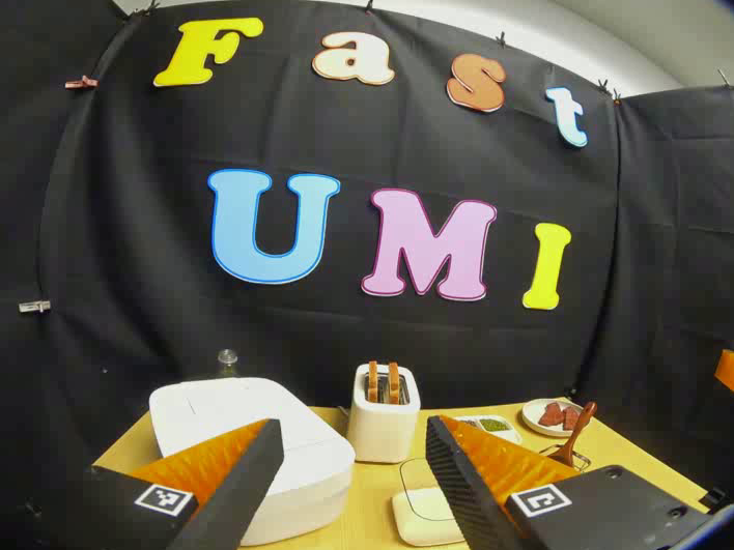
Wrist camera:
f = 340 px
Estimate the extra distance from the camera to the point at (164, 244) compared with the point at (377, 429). 0.170 meters
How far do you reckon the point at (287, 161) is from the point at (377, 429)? 0.717 meters
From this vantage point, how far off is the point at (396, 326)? 0.813 meters
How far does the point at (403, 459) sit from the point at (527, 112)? 1.109 meters
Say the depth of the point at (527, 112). 0.831 meters
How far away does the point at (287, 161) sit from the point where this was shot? 0.768 meters
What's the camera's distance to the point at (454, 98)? 0.808 meters
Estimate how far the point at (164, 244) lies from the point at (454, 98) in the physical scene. 0.913 meters
